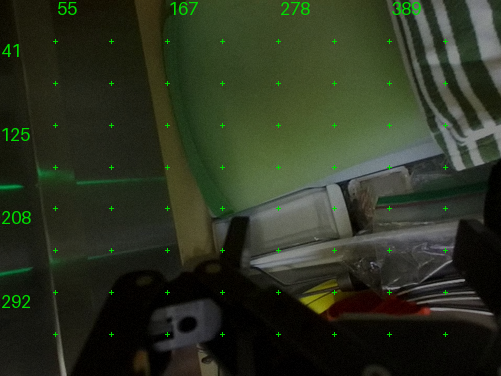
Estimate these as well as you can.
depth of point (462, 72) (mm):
229
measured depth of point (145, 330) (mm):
93
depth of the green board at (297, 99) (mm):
399
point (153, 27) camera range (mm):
546
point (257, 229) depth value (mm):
473
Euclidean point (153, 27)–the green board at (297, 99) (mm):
269
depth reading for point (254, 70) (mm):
434
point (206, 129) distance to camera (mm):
487
